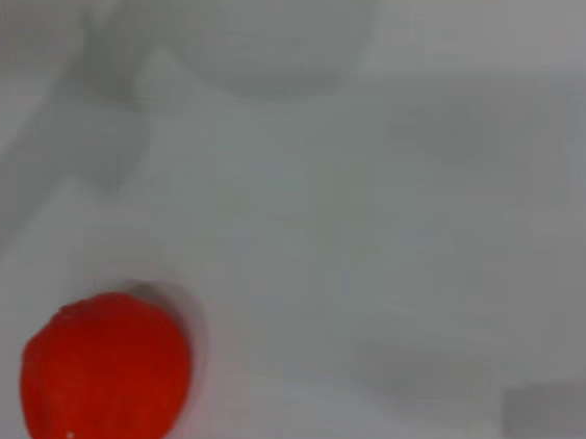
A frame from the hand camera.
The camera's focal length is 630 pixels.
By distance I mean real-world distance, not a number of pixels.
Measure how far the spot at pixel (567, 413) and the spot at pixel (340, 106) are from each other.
16.3 cm
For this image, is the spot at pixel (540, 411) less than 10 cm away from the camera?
no
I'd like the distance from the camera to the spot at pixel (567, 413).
22.8 cm
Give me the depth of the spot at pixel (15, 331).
37.8 cm
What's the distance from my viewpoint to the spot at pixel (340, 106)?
30.4 cm
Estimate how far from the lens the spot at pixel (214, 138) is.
33.6 cm
